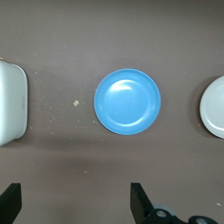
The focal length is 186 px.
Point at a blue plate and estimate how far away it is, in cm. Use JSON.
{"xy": [127, 101], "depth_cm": 57.1}
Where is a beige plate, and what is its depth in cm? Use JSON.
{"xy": [222, 106], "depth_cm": 55.7}
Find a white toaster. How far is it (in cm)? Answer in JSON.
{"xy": [5, 105], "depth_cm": 44.3}
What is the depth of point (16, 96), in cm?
49.6
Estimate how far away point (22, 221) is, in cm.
63.5
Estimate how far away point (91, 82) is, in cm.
57.7
